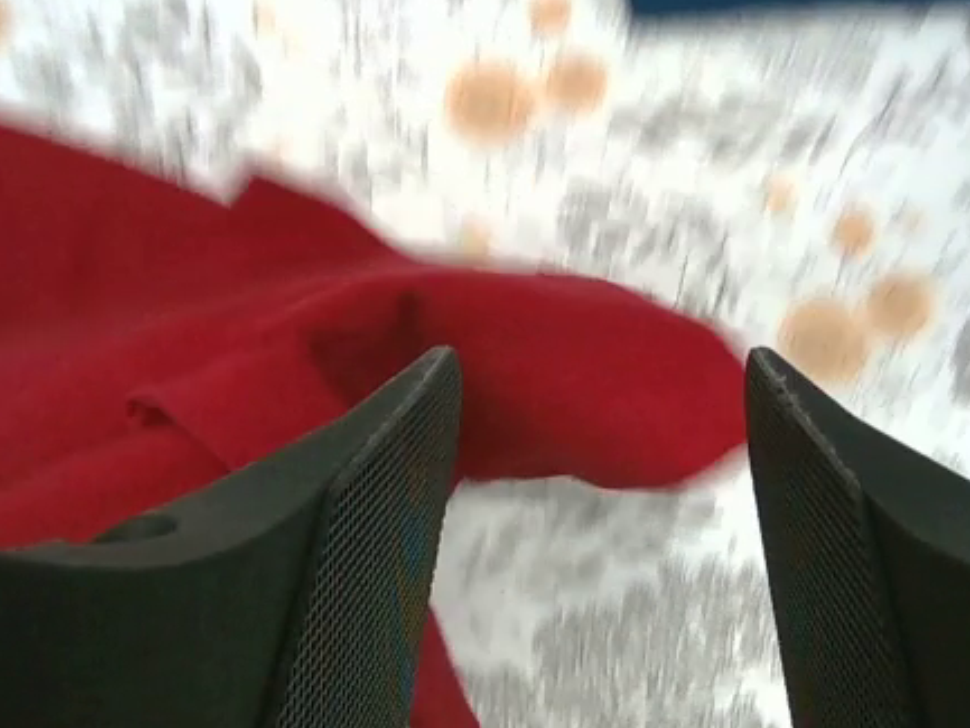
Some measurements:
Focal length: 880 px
<question>How much space is there between your fingertips and the red cloth at pixel (110, 337)?
[A] 72cm [B] 24cm [C] 35cm [D] 50cm</question>
<answer>[B] 24cm</answer>
